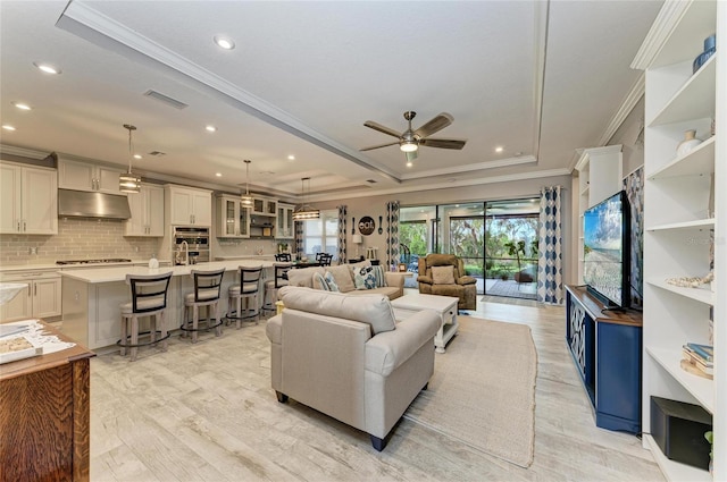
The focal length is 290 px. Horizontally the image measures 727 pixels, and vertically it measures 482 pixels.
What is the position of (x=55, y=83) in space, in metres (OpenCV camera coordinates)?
(-2.87, -1.47, 2.68)

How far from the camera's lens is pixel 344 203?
8.74 metres

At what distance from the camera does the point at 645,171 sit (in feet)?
6.31

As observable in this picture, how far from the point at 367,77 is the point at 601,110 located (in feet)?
8.83

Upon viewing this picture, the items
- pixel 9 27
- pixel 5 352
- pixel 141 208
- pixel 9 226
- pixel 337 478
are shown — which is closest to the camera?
pixel 5 352

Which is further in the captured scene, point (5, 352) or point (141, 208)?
point (141, 208)

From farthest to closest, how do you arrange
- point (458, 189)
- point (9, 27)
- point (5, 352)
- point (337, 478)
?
point (458, 189), point (9, 27), point (337, 478), point (5, 352)

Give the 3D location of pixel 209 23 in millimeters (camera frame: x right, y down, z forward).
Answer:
(-1083, -1535, 2029)

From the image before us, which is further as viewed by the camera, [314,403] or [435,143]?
[435,143]

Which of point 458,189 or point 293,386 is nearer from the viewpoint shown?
point 293,386

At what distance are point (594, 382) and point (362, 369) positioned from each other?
6.29ft

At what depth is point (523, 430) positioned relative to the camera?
203 centimetres

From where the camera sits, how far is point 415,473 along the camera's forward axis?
1656mm

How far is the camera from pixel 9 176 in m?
4.32

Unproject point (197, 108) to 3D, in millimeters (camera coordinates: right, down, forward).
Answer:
(-1811, -1446, 3139)

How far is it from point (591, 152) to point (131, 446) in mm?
5105

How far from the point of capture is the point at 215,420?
213 cm

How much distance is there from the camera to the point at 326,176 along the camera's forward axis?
6.89 m

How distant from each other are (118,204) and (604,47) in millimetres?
7229

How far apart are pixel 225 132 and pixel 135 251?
3952 mm

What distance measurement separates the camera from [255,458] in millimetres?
1765

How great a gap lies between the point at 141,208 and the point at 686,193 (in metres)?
7.60

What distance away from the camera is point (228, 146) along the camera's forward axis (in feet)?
14.7
